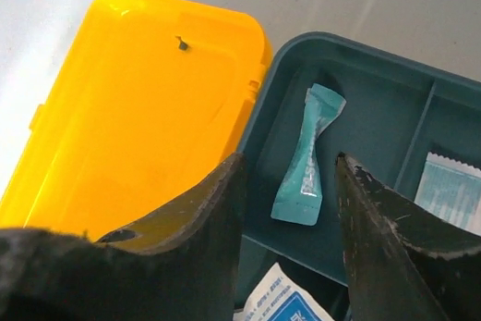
Input: Please estimate how far the lid lies ahead of the gripper tips along its pointing axis. I need it in cm.
Output: The approach depth from the fingertips to the lid is about 8.1 centimetres.
Input: Side of the lid with respect to the end effector: left or right?
Output: Horizontally, the lid is offset from the gripper to the left.
